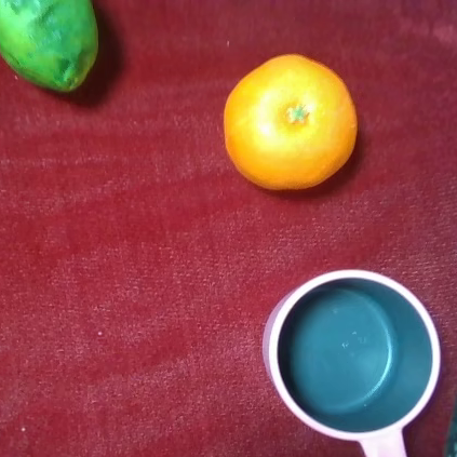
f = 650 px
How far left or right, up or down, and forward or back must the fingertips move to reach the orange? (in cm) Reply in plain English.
Estimate: 6.6 cm to the right, 1.2 cm up and 25.2 cm forward.

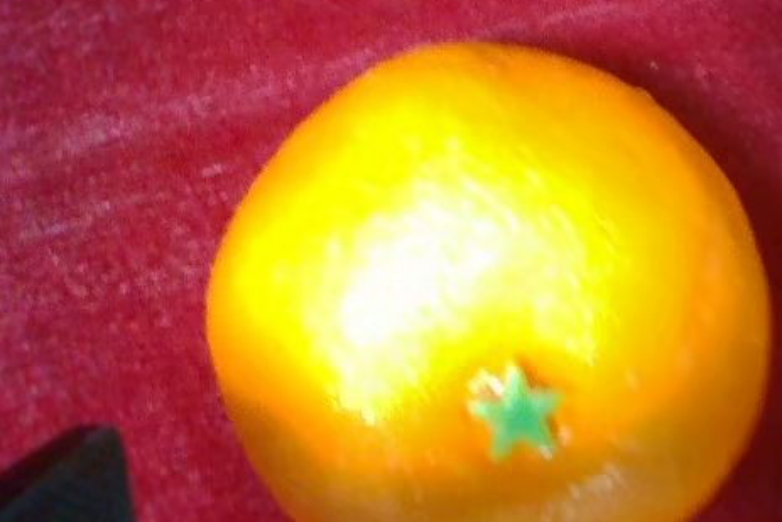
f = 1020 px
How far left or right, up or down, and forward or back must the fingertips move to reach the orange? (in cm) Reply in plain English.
Estimate: 0.7 cm to the left, 2.5 cm up and 0.2 cm forward.

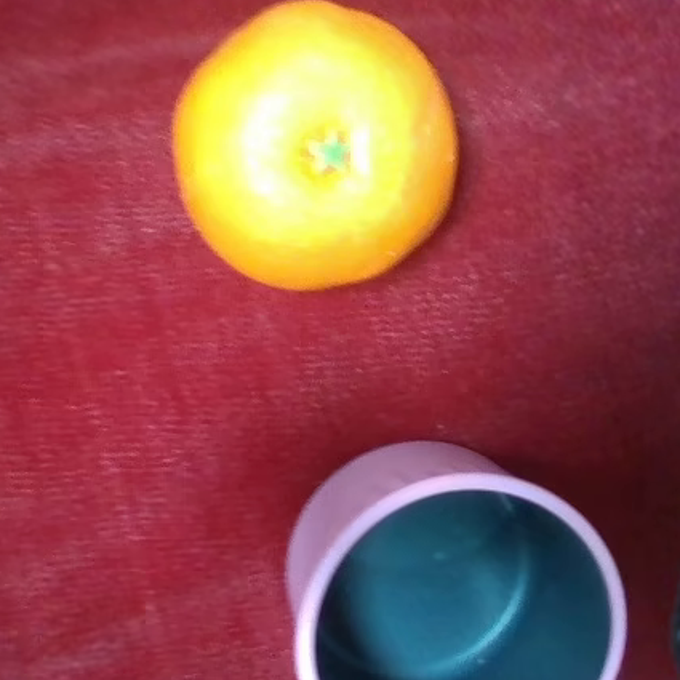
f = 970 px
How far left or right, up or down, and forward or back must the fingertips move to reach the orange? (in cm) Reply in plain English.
Estimate: 1.2 cm to the right, 3.1 cm up and 13.4 cm forward.

